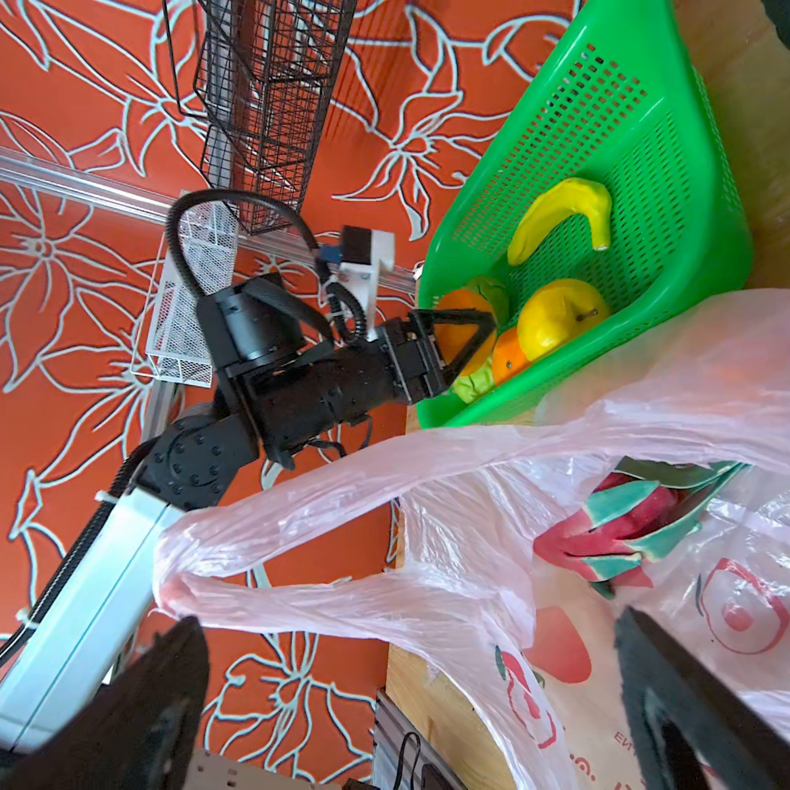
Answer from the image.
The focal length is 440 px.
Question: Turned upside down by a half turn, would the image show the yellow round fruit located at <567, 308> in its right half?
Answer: No.

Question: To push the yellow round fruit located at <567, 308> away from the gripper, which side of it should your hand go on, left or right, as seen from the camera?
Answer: Left.

